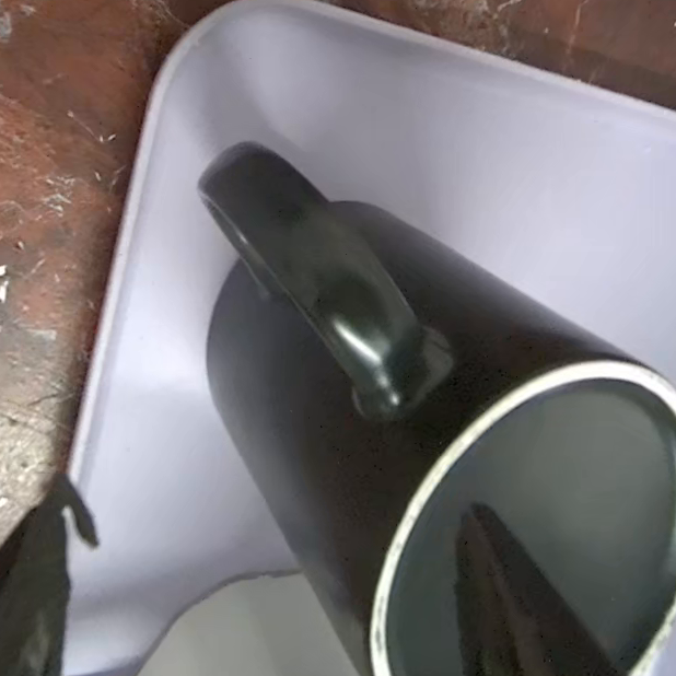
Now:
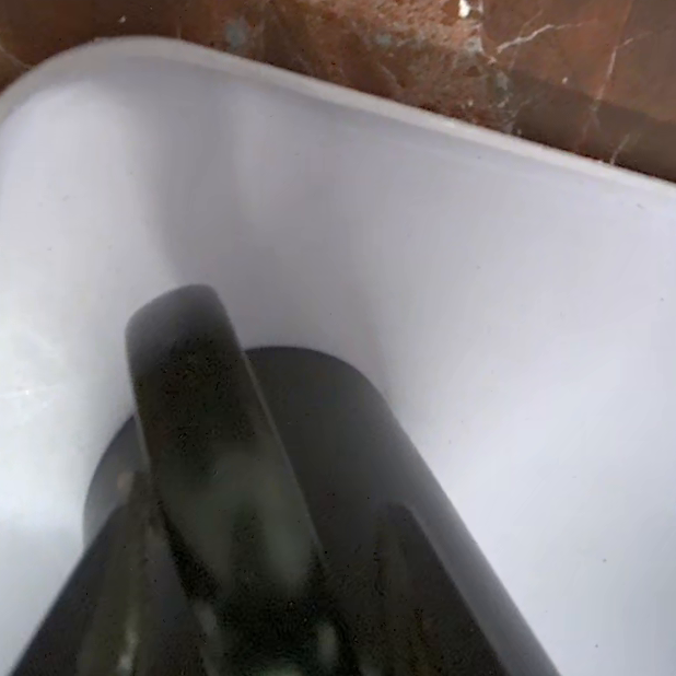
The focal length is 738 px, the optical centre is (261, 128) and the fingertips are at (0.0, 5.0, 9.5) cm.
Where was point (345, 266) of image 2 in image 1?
[411, 161]
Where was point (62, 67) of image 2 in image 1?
[219, 16]
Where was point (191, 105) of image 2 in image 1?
[302, 42]
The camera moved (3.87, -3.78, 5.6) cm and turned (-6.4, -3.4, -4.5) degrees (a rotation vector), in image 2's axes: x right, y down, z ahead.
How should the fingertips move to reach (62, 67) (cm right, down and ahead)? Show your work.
In image 1: (219, 16)
Lens distortion: small
With the camera's turn undone = (219, 16) rotated by (6.4, 3.4, 4.5) degrees = (275, -71)
Disparity in x = 275 - 62 = 213 px
Pixels from centre = 275 - 261 = 14 px
Depth = (focal length * move right - pixels from centre * move ahead) / disparity = (738 * 3.87 - 14 * 5.6) / 213 = (2856.06 - 78.4) / 213 = 2777.66 / 213 = 13.0 cm
Right of the camera = (x - centre x) * depth / focal length = (62 - 261) * 13.0 / 738 = -3.5 cm
Down from the camera = (y - centre y) * depth / focal length = (67 - 128) * 13.0 / 738 = -1.1 cm
From the fingertips = (right, down, depth) - fingertips = (-3.5, -1.1, 13.0) - (0.0, 5.0, 9.5) = (-3.5, -6.1, 3.5) cm
If I closed now, would that point be between the fingertips? no
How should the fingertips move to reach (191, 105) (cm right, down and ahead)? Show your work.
In image 1: (302, 42)
Lens distortion: small
With the camera's turn undone = (302, 42) rotated by (6.4, 3.4, 4.5) degrees = (357, -38)
Disparity in x = 357 - 191 = 166 px
Pixels from centre = 357 - 261 = 96 px
Depth = (focal length * move right - pixels from centre * move ahead) / disparity = (738 * 3.87 - 96 * 5.6) / 166 = (2856.06 - 537.6) / 166 = 2318.46 / 166 = 14.0 cm
Right of the camera = (x - centre x) * depth / focal length = (191 - 261) * 14.0 / 738 = -1.3 cm
Down from the camera = (y - centre y) * depth / focal length = (105 - 128) * 14.0 / 738 = -0.4 cm
From the fingertips = (right, down, depth) - fingertips = (-1.3, -0.4, 14.0) - (0.0, 5.0, 9.5) = (-1.3, -5.4, 4.5) cm
If I closed now, would that point be between the fingertips? no
